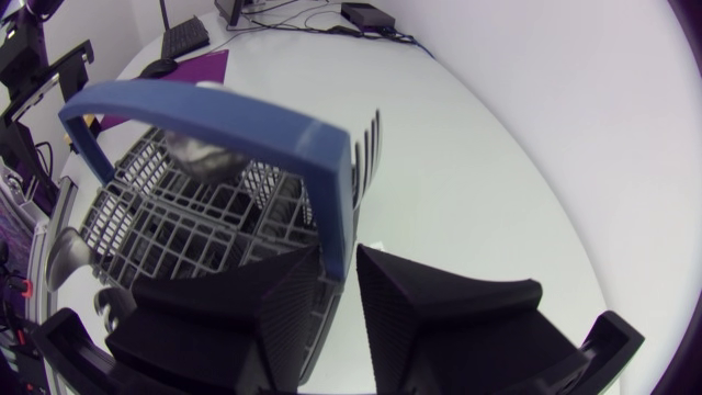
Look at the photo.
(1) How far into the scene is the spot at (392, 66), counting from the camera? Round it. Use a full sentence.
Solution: The spot at (392, 66) has a depth from the camera of 22 inches.
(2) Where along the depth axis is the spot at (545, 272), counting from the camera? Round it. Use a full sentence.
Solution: From the lens, the spot at (545, 272) is about 10 inches away.
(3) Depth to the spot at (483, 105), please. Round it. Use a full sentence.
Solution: In camera coordinates, the spot at (483, 105) has a depth of 19 inches.
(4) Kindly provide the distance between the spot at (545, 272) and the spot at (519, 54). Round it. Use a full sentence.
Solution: Between the spot at (545, 272) and the spot at (519, 54), the distance is 16 inches.
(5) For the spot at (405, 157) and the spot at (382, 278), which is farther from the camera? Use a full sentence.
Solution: Seen from the camera, of the spot at (405, 157) and the spot at (382, 278) the further one is the spot at (405, 157).
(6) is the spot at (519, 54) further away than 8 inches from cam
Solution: yes
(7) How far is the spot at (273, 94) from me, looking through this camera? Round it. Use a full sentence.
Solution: In camera coordinates, the spot at (273, 94) has a depth of 17 inches.
